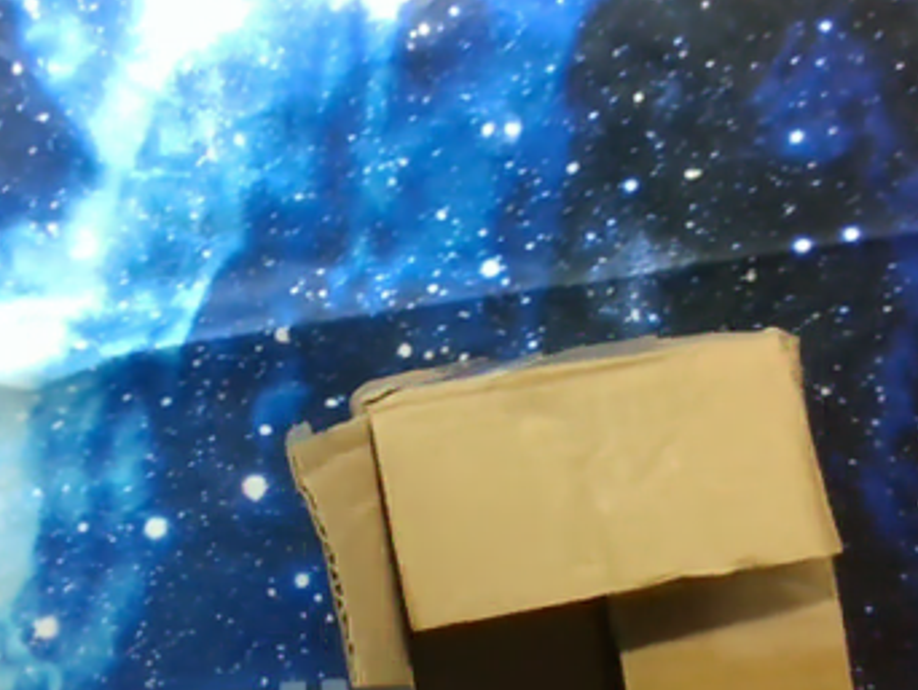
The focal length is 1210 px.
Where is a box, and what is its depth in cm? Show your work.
Position in the image: (570, 503)
Opposite edges: (347, 657), (833, 590)
Apparent size = √((833 - 347)² + (657 - 590)²) = 491 px
Actual size ≈ 12.6 cm
Depth = focal length · actual size / apparent size = 1210 · 12.6 / 491 = 31.1 cm
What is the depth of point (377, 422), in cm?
30.6
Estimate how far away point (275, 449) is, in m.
0.443
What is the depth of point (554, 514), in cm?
29.9
